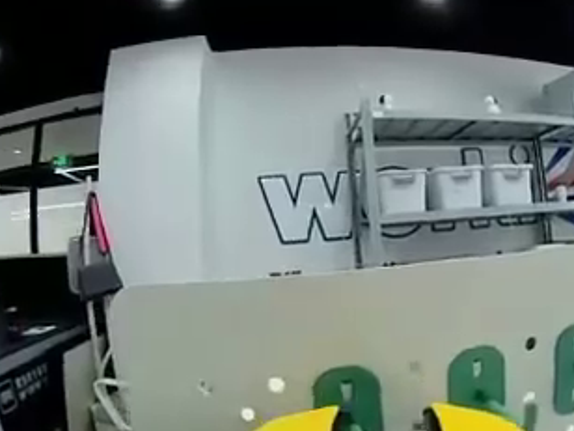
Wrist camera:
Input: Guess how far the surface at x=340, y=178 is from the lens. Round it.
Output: The surface at x=340, y=178 is at a depth of 2.6 m.
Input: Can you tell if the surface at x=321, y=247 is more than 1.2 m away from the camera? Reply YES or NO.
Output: YES
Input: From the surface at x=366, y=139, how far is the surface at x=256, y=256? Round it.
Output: Measured point to point, the surface at x=366, y=139 and the surface at x=256, y=256 are 1.1 m apart.
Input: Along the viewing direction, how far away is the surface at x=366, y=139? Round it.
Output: Seen from the camera, the surface at x=366, y=139 lies at a depth of 2.0 m.
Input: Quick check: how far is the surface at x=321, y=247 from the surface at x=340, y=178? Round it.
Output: The distance from the surface at x=321, y=247 to the surface at x=340, y=178 is 0.5 m.
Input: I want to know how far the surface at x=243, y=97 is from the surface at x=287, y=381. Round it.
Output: In the real scene, the surface at x=243, y=97 and the surface at x=287, y=381 are separated by 2.7 m, point to point.
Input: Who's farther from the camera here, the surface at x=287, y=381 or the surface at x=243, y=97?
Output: Comparing the surface at x=243, y=97 and the surface at x=287, y=381, the more distant object is the surface at x=243, y=97.
